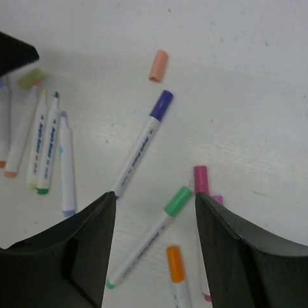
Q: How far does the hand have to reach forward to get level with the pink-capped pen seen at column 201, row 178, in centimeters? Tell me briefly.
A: About 5.6 centimetres.
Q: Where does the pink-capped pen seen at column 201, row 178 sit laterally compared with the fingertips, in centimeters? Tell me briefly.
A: Estimate: 4.3 centimetres right.
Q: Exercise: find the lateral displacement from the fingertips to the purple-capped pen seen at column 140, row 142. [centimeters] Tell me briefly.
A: Best guess: 1.6 centimetres left.
